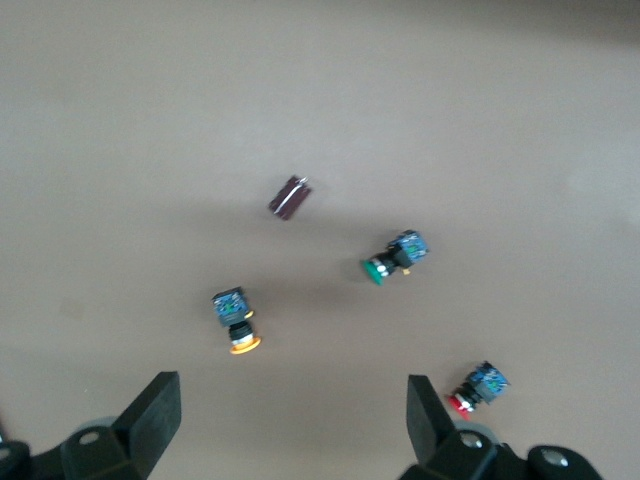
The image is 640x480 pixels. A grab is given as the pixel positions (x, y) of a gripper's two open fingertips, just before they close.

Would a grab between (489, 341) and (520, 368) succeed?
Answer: No

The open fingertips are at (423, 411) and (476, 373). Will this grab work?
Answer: No

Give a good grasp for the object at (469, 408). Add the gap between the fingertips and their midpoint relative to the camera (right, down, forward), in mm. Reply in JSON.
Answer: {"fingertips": [[447, 404], [500, 367]], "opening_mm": 90, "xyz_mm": [210, 200, 533]}

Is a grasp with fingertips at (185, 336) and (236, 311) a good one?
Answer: No

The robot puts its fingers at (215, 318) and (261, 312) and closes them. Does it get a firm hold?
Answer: Yes

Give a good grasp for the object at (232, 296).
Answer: [[217, 322], [261, 308]]

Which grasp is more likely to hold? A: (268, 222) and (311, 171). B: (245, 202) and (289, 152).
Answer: A

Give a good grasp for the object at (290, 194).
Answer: [[274, 184], [306, 211]]

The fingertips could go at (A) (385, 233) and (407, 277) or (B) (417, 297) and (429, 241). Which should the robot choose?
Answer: A

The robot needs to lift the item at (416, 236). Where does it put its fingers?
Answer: [[381, 238], [408, 276]]

